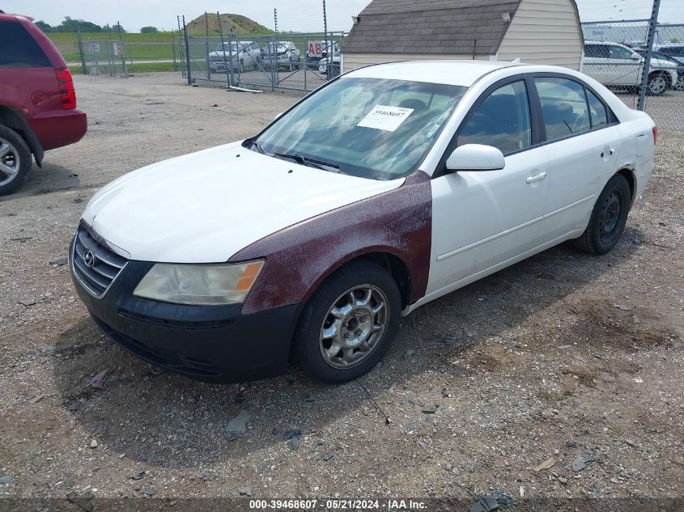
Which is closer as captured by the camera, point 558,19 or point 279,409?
point 279,409

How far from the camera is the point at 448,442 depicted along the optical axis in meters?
2.80

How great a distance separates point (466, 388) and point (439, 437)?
46 cm

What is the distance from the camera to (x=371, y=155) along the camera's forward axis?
346 centimetres

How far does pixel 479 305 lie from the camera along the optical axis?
4.21m

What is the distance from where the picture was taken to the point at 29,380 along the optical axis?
3.26 meters

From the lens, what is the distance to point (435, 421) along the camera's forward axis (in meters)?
2.95

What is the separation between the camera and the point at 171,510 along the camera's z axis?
7.90ft

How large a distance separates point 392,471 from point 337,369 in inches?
26.5

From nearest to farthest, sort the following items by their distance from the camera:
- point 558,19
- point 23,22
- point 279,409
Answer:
1. point 279,409
2. point 23,22
3. point 558,19

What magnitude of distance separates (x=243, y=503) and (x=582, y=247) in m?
3.79

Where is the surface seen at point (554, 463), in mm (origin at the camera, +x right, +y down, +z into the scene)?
(1003, 980, 2688)

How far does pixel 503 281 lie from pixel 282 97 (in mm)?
15161

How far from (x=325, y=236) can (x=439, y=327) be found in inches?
55.7

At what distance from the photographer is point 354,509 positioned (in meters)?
2.43

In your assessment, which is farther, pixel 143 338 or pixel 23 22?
pixel 23 22

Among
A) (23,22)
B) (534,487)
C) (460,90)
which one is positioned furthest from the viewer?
(23,22)

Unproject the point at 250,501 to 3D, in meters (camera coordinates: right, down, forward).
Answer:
(-0.40, 1.06, 2.46)

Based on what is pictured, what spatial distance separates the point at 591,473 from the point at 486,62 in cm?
298

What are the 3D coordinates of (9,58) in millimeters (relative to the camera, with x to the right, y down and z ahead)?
(-3930, -2333, 6711)

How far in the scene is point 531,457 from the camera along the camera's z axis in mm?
2723

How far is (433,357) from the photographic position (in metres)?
3.53

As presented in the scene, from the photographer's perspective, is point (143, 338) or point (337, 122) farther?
point (337, 122)
